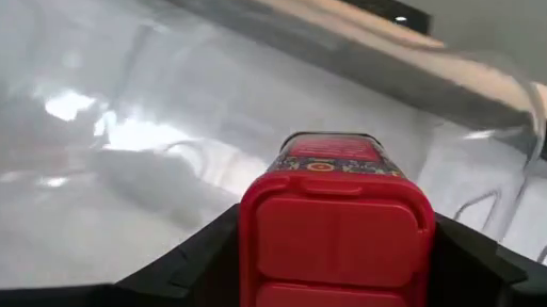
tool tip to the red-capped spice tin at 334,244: 3.0 centimeters
